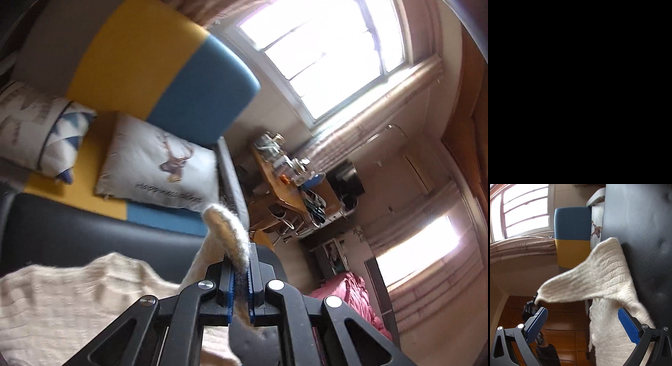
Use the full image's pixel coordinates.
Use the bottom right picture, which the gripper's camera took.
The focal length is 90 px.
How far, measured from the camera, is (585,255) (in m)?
1.001

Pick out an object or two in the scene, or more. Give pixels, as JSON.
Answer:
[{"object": "dark leather cushion", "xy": [659, 254]}, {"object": "cream knit sweater", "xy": [605, 279]}, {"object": "wood floor", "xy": [561, 318]}]

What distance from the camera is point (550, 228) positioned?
1113mm

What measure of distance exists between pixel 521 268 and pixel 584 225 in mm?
1312

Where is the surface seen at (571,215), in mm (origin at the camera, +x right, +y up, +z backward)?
(-100, 635, -749)

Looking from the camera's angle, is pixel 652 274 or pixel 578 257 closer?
pixel 652 274

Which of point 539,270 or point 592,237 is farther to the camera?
point 539,270

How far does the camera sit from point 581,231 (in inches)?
33.19

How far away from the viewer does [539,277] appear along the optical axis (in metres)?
1.494

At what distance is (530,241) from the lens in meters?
0.986

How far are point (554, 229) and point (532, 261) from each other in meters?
0.695

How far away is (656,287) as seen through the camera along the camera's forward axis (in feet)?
0.261

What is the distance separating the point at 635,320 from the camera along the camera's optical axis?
0.069 meters

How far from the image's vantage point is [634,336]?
0.056 metres

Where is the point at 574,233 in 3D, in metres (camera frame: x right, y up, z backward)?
(-0.076, 0.460, -0.864)

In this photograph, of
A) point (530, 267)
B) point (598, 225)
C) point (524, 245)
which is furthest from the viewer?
point (530, 267)

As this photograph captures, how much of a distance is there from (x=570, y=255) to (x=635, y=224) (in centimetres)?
96.1

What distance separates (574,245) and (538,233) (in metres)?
0.635
